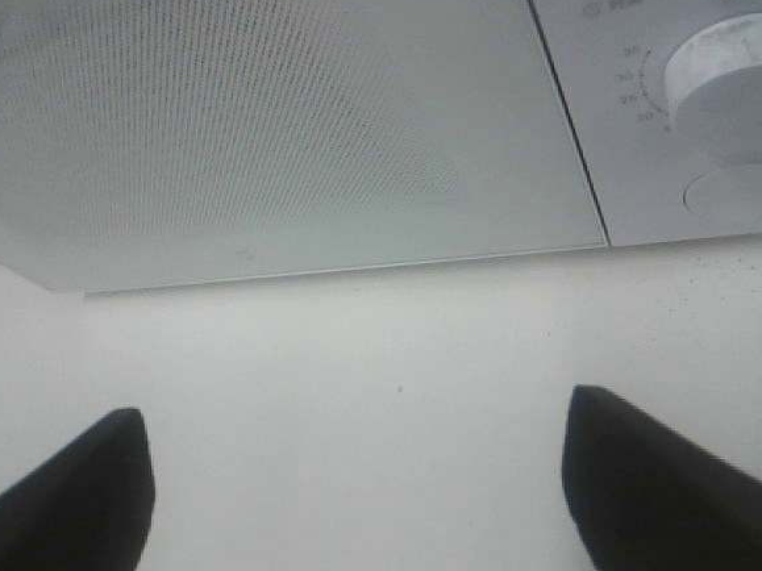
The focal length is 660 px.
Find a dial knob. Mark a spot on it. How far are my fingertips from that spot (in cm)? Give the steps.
Where the fingertips would meet: pixel (342, 444), depth ≈ 12.0 cm
Dial knob: pixel (713, 73), depth ≈ 17.8 cm
Forward = object depth − fingertip depth = 17.8 − 12.0 = 5.8 cm
Right of the fingertips ≈ 9.9 cm
Down from the fingertips ≈ -8.5 cm
Distance = √(forward² + right² + down²) = √(5.8² + 9.9² + (-8.5)²) = 14.3 cm
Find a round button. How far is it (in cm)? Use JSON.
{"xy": [725, 195], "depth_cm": 22.2}
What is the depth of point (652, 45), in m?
0.178
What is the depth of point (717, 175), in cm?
21.5
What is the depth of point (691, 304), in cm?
27.0
